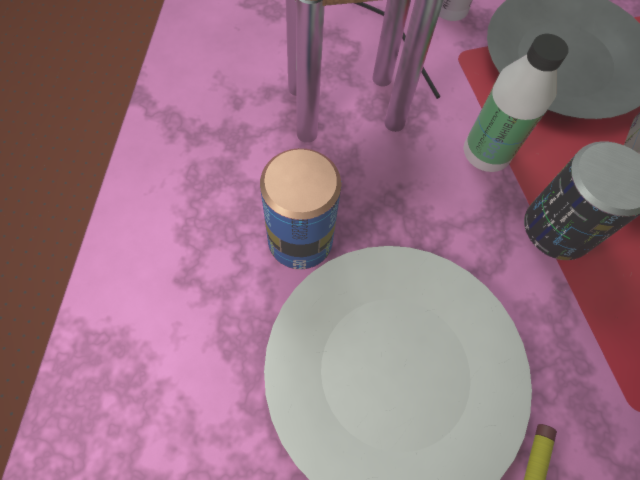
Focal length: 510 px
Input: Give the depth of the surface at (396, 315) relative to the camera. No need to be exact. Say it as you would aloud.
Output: Four hundred eighty-eight millimetres
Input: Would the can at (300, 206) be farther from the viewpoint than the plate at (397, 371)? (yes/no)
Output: No
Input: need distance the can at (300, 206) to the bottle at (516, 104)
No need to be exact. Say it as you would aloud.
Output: Two hundred twenty-six millimetres
